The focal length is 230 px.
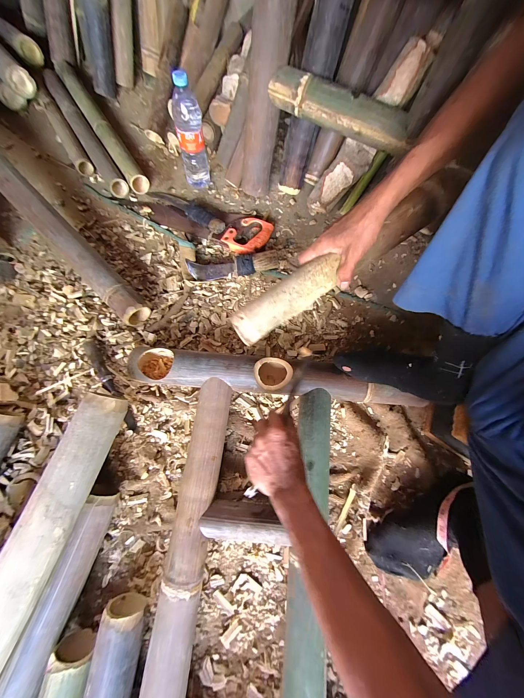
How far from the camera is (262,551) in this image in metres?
0.45

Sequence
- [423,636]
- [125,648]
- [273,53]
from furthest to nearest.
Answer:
1. [273,53]
2. [423,636]
3. [125,648]

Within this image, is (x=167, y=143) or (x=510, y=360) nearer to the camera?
(x=510, y=360)

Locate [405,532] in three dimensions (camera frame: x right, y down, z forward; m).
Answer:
(0.256, 0.328, 0.419)

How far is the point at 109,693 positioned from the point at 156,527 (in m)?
0.19

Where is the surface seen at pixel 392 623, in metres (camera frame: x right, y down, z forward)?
(0.125, 0.265, 0.226)

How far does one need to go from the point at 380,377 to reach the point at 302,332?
20.9 centimetres

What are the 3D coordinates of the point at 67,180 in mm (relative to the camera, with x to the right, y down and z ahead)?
(-590, -512, 713)

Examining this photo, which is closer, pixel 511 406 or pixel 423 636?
pixel 511 406

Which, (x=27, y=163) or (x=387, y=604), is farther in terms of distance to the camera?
(x=27, y=163)

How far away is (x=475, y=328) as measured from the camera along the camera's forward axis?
0.930 ft

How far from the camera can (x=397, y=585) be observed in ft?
1.41

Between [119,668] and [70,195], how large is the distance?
1052 mm

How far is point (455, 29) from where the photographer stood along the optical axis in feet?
1.14

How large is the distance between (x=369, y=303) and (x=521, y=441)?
0.40 metres

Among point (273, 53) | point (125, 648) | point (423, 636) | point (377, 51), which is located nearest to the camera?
point (125, 648)

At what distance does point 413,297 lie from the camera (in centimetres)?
30.8

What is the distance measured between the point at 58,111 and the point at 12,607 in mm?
1234

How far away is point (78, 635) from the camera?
15.36 inches

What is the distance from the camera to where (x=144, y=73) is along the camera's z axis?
2.774ft

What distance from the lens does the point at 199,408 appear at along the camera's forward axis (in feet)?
1.51

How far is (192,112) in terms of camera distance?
0.57 meters

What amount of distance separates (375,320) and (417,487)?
0.37 metres
